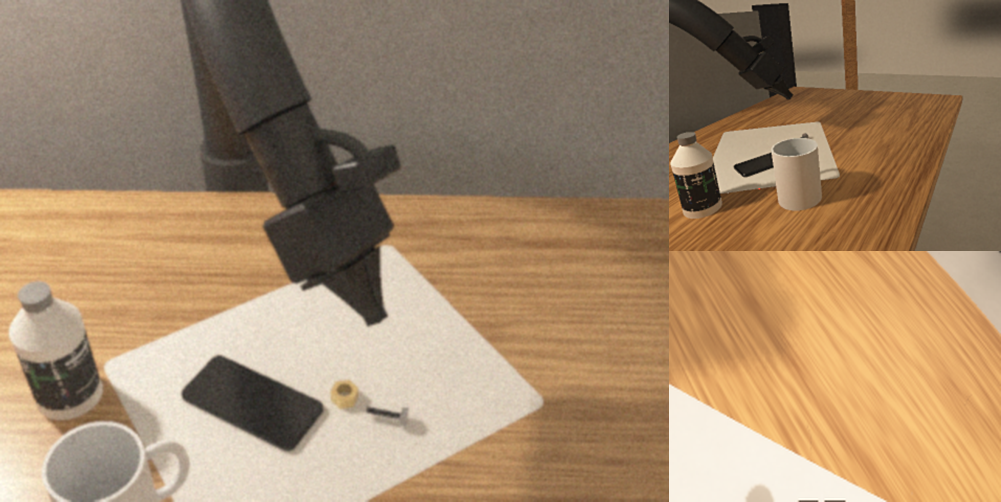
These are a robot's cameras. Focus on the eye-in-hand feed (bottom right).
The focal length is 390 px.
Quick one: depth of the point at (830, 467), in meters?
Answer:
Approximately 0.278 meters.
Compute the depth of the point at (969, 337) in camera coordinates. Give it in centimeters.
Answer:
Roughly 42.7 centimeters.
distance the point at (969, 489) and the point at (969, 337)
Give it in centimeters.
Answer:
Close to 18.6 centimeters.
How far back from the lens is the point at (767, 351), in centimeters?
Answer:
It's 32.0 centimeters away.
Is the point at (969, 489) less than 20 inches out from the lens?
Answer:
Yes.
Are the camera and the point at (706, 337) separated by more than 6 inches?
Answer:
Yes.
